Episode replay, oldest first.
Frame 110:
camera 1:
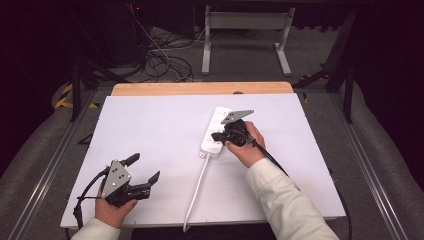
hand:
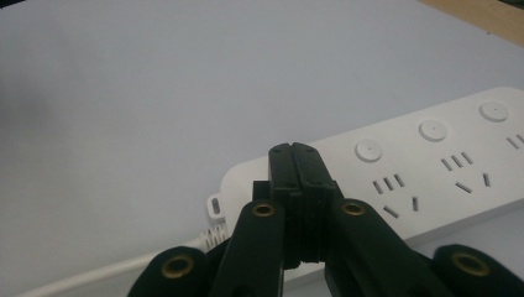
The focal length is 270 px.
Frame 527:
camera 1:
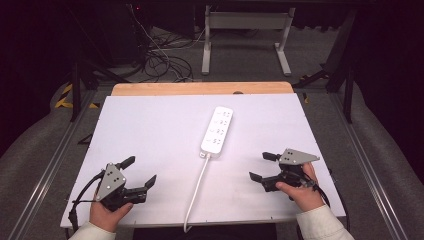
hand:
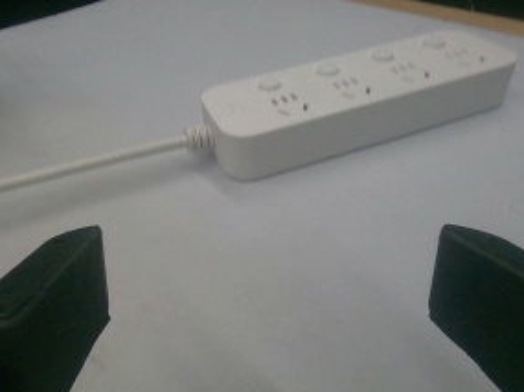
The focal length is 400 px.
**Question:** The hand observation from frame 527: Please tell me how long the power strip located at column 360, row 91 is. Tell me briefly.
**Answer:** My estimate is 19.7 centimetres.

